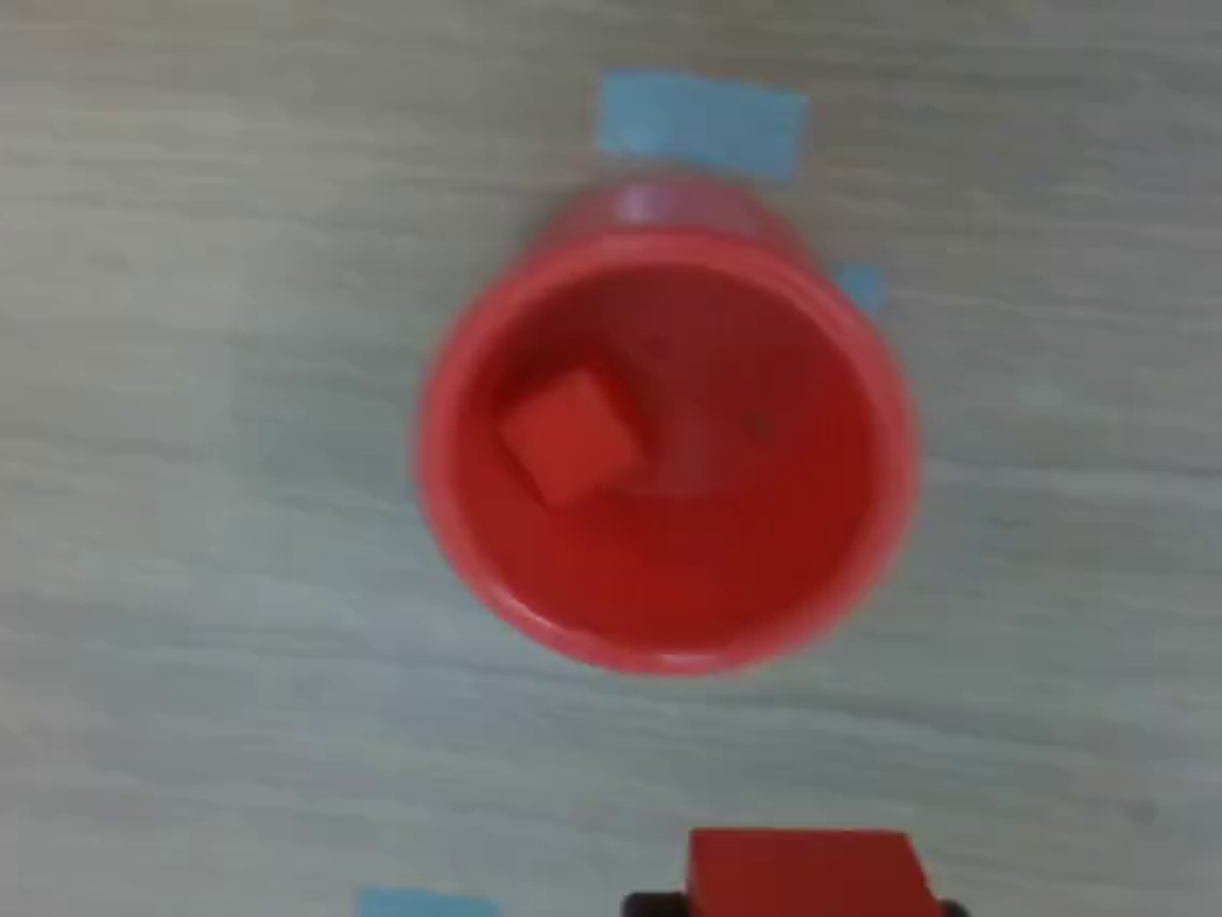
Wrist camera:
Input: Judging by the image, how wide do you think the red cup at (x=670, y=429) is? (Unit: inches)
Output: 3.7 inches
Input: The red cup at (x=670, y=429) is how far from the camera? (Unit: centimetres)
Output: 31.6 centimetres
